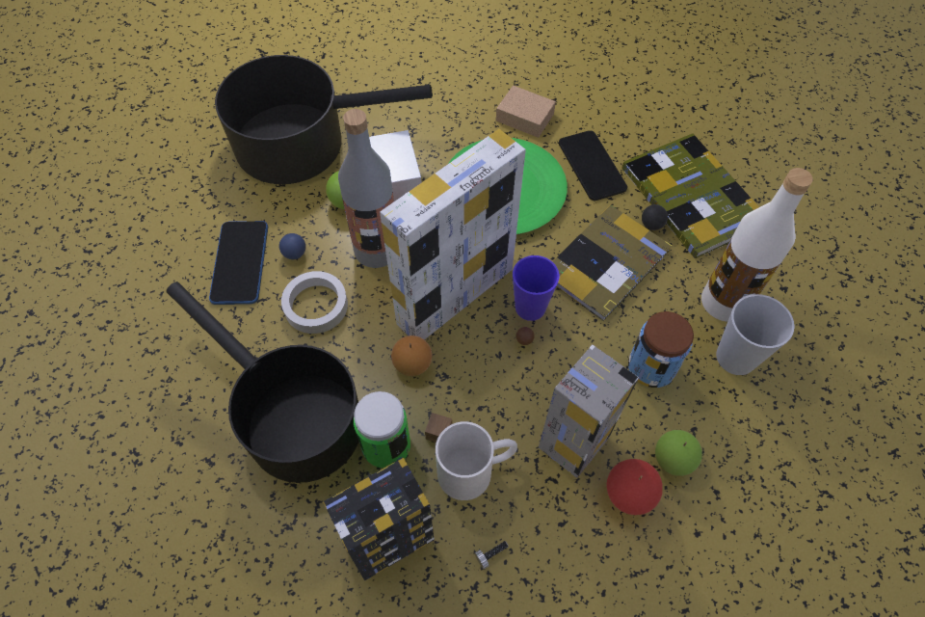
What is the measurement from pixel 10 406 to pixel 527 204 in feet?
2.83

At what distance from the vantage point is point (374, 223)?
1.11 m

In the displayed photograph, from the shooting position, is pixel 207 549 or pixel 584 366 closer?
pixel 584 366

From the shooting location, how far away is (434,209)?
2.992 feet

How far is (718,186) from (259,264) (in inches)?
31.08

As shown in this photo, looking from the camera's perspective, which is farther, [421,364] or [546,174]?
[546,174]

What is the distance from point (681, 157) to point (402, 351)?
62.7 cm

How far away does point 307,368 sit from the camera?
1.09 meters

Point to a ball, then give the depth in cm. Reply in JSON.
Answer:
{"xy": [654, 217], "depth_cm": 121.8}

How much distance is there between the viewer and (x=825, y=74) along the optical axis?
4.735 ft

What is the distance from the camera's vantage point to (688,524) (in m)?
1.00

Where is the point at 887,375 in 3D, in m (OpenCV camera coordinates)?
(0.643, 0.101, 1.116)

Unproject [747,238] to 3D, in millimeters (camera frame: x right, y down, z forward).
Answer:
(389, -95, 1009)

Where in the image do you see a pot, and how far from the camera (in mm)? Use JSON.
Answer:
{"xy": [287, 110], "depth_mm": 1384}

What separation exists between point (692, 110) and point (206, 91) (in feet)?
3.03

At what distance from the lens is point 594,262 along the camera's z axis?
1.20 m

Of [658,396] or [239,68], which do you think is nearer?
[658,396]

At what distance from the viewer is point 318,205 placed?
4.184 feet

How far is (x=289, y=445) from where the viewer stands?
1.05 meters
